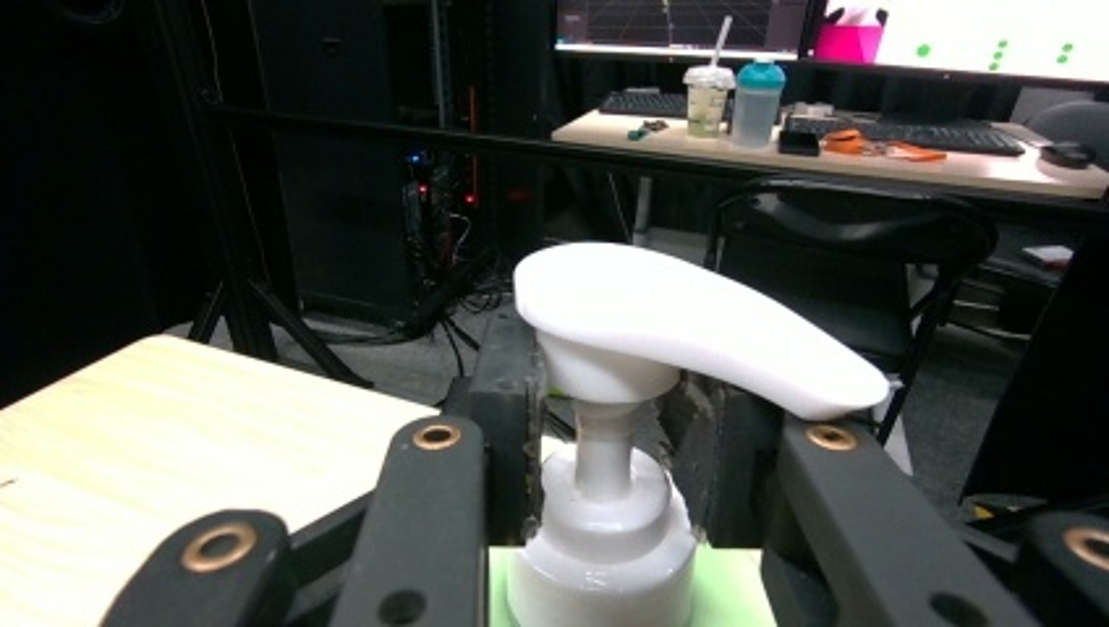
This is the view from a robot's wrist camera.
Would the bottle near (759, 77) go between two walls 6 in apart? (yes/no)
Yes
